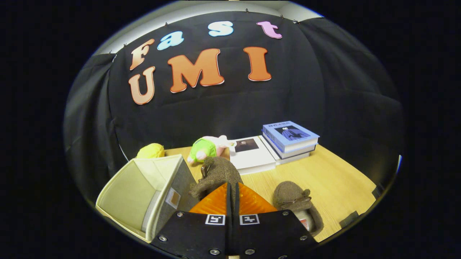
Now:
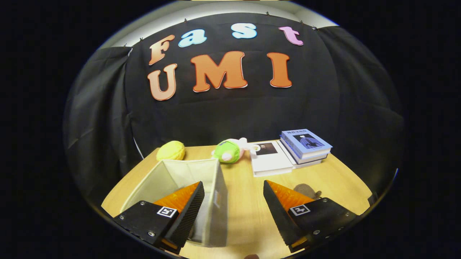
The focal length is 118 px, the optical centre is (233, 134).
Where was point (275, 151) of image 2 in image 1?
[256, 146]
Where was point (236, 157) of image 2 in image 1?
[212, 155]
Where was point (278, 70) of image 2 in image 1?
[256, 63]
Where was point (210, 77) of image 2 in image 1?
[186, 76]
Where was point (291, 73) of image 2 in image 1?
[269, 65]
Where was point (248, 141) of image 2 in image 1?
[229, 138]
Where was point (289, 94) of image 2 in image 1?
[268, 87]
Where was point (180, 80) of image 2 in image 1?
[158, 82]
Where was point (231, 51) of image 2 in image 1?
[206, 50]
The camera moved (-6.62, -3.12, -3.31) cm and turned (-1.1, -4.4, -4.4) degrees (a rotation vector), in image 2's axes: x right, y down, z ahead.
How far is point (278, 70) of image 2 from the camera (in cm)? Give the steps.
Same point in image 1: (256, 63)
Lens distortion: too large to triangulate
Depth by eye ≈ 63.4 cm
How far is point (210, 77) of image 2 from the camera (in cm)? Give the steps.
Same point in image 1: (186, 76)
Lens distortion: too large to triangulate
Depth by eye ≈ 66.6 cm
